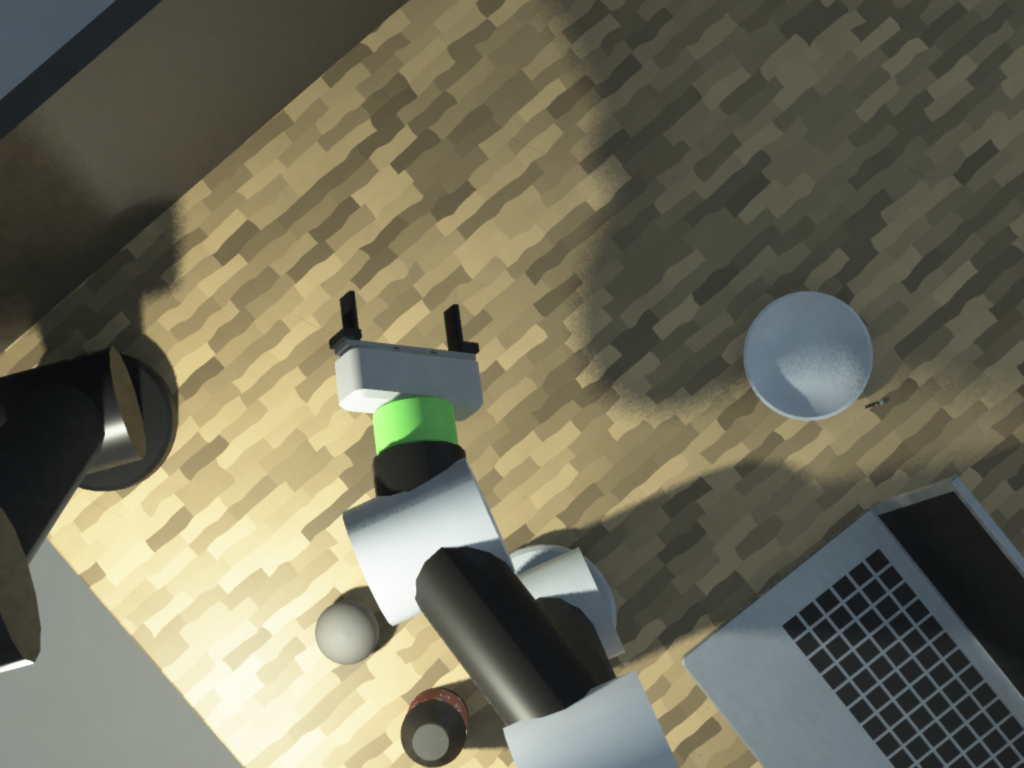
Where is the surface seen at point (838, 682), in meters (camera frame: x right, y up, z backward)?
(0.291, -0.266, -1.925)

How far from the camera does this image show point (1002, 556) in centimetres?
174.7

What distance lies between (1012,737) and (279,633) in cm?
66.2

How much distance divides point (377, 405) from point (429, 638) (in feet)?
1.04

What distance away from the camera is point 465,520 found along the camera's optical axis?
163.8cm

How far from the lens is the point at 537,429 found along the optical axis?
194.6 cm

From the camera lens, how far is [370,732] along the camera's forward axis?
1.94 meters

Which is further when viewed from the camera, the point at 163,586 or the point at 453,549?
the point at 163,586

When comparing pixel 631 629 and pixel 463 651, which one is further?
pixel 631 629

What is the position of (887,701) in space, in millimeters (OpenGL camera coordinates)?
(335, -283, -1925)

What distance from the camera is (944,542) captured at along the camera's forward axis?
1.83 metres

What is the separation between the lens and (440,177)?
1.95 metres

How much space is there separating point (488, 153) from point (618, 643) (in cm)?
46.5

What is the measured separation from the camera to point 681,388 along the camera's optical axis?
1947 millimetres

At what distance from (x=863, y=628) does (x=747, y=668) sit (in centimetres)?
11.0

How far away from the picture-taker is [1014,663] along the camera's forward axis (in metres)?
1.88

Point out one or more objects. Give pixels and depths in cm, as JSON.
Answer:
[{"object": "bottle", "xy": [435, 727], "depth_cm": 178.2}, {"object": "laptop", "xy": [882, 645], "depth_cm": 192.6}]
